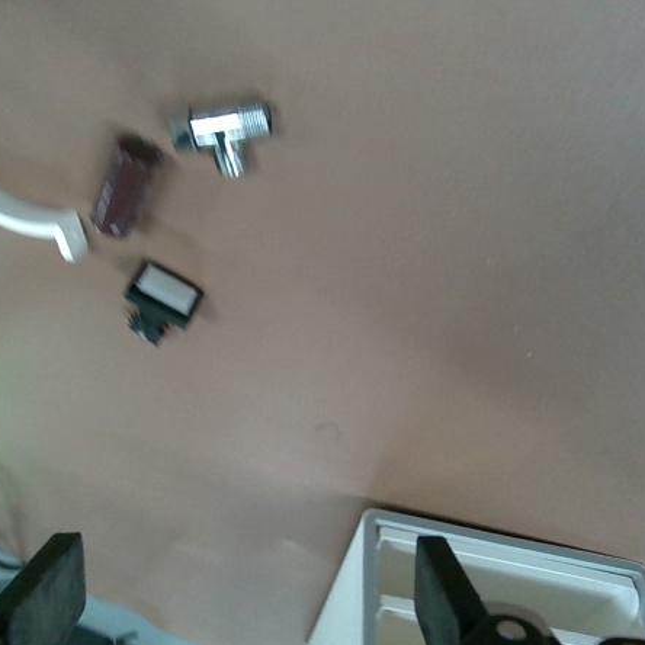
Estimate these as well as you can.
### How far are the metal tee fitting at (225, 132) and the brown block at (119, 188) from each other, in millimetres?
77 millimetres

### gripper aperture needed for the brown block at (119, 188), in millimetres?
26 millimetres

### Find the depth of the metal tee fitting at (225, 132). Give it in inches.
12.7 inches

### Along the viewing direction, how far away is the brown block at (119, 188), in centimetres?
34.8 centimetres

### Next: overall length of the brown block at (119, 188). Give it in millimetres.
65 millimetres

